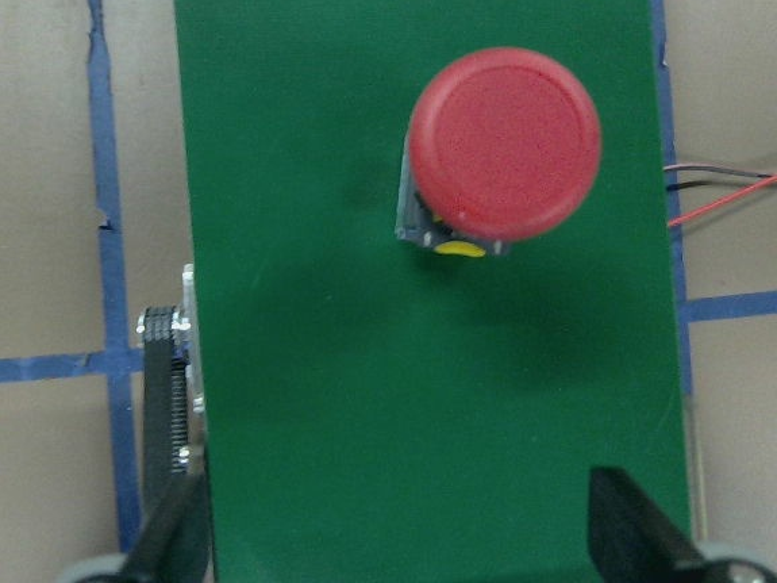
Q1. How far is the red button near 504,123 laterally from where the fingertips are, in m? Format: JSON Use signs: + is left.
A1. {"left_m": -0.021}

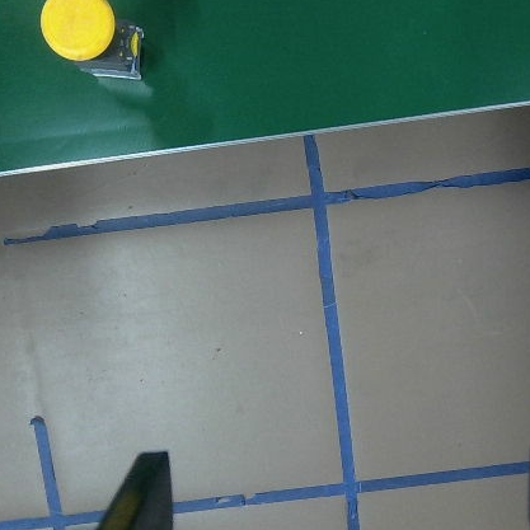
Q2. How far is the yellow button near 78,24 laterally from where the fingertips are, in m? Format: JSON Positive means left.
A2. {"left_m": 0.136}

